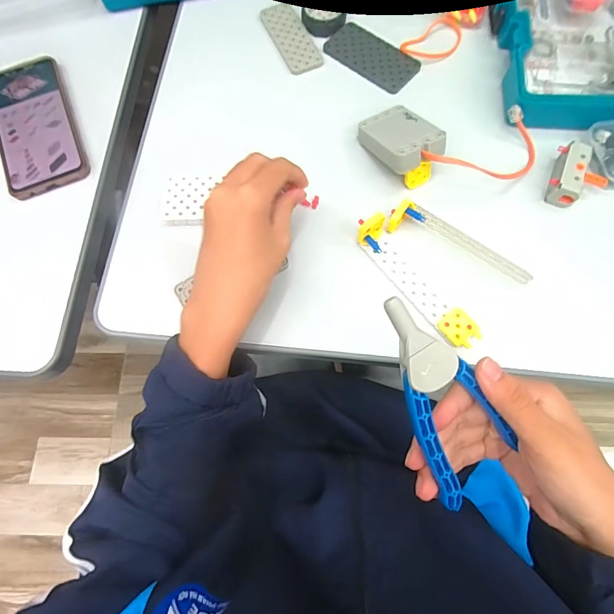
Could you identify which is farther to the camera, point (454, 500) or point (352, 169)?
point (352, 169)

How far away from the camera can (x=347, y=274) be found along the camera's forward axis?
34.9 cm

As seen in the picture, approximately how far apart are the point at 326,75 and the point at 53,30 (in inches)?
12.34

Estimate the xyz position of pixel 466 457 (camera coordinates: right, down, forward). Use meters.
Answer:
(0.108, 0.102, 0.264)

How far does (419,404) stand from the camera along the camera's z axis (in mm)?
232

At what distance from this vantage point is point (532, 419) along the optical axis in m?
0.218

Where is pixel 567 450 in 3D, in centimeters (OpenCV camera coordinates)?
(14.2, 7.8, 21.3)

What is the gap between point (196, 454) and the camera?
29.0 centimetres

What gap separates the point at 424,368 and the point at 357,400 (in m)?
0.200

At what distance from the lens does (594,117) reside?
1.190 feet

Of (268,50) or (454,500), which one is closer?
(454,500)

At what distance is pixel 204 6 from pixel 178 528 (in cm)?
53.3

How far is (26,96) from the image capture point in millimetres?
405

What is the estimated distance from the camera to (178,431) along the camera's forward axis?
273 millimetres

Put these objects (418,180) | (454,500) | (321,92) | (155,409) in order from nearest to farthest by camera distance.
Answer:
(454,500) → (155,409) → (418,180) → (321,92)

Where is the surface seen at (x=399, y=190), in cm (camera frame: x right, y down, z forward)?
(8.9, -11.2, 37.7)

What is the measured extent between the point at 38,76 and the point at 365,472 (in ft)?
1.678

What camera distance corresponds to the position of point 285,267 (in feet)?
1.154

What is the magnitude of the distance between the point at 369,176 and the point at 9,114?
1.204 feet

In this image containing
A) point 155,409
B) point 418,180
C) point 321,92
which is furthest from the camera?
point 321,92

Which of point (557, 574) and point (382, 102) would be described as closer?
point (557, 574)

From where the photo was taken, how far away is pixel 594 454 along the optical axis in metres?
0.220

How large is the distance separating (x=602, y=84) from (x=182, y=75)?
41.4 cm
